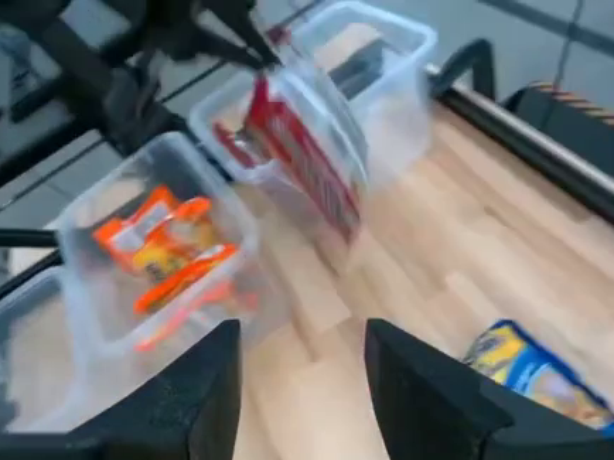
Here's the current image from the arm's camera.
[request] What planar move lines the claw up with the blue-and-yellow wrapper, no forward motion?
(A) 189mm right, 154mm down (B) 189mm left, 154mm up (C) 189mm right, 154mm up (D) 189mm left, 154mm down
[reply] A
